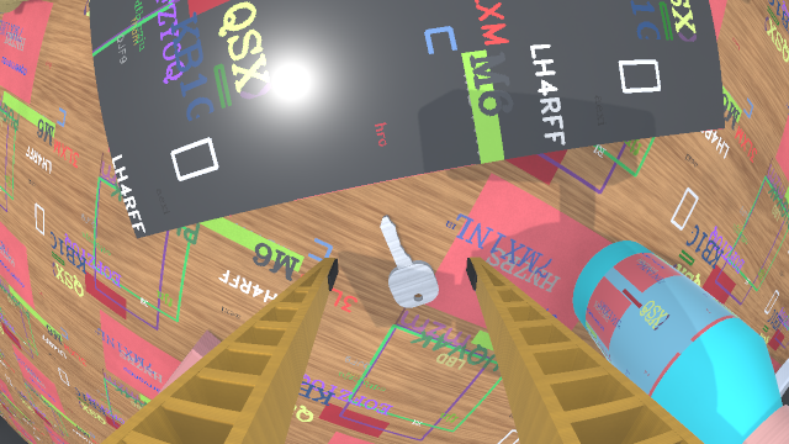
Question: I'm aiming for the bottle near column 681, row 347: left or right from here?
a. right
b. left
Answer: a

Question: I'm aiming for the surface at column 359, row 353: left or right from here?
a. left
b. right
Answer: a

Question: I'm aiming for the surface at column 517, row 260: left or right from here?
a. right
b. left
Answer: a

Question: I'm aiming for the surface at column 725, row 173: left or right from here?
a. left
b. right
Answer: b

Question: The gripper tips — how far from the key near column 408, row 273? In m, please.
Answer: 0.010 m.

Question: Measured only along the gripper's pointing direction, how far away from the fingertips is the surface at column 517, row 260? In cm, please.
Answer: 1.0 cm.

